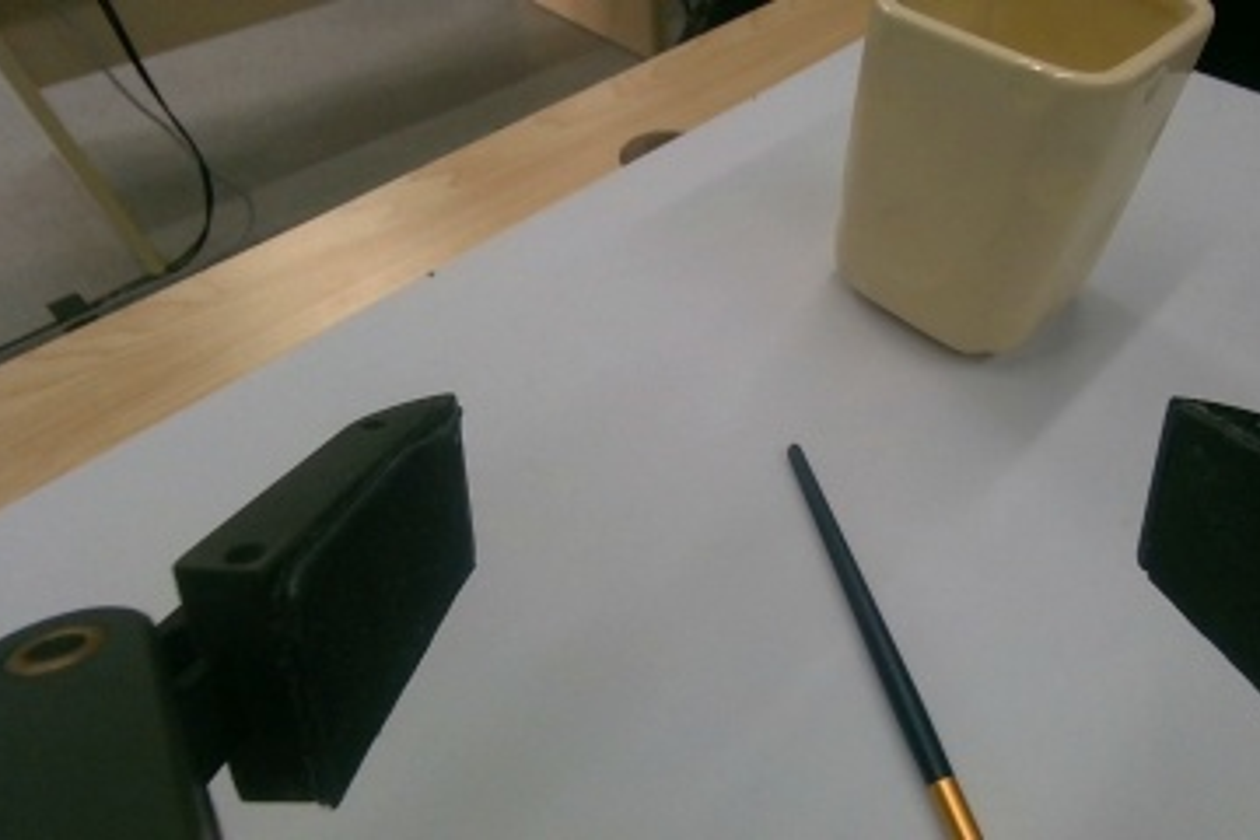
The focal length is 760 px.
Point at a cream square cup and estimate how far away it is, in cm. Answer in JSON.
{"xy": [1020, 92], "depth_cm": 20.1}
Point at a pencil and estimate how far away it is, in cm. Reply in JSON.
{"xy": [915, 726], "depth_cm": 19.3}
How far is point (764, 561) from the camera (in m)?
0.228
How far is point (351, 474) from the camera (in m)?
0.077
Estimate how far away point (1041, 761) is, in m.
0.193
